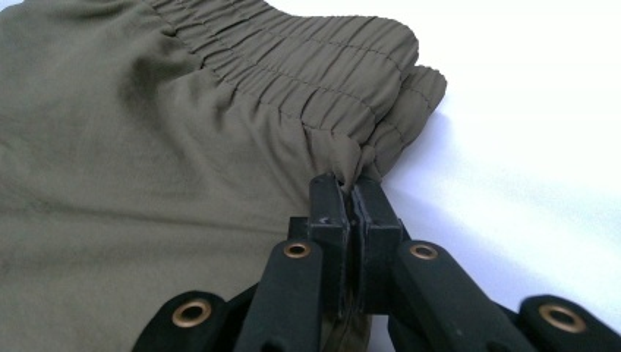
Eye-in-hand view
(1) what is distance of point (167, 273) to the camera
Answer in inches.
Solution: 4.1in.
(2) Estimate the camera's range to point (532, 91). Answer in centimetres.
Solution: 14.4cm.
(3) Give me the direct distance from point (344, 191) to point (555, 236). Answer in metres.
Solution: 0.082m.
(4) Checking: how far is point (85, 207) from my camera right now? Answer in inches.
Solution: 5.3in.
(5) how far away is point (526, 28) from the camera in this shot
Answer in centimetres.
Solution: 16.1cm.
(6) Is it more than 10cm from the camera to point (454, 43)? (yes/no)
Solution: Yes.
